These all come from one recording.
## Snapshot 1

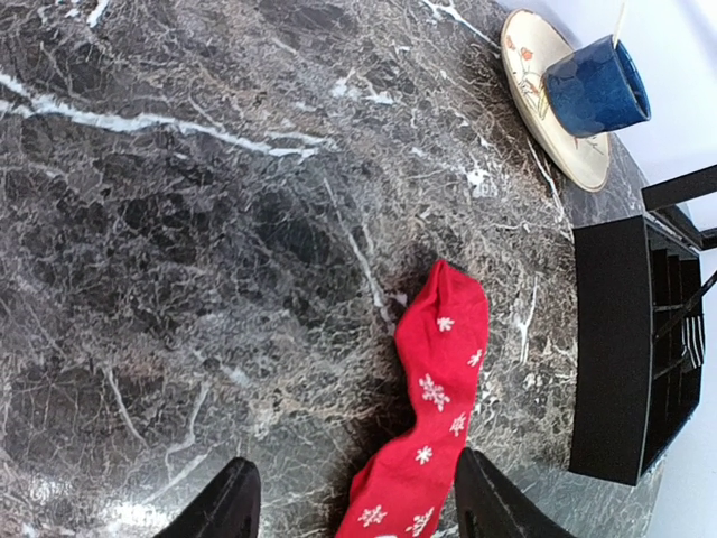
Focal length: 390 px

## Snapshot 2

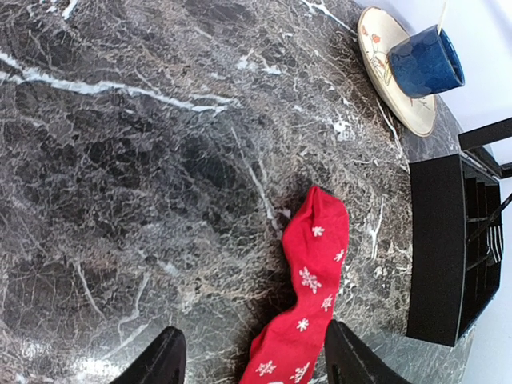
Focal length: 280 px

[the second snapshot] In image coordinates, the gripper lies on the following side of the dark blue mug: left.
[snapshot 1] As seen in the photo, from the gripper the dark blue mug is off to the right.
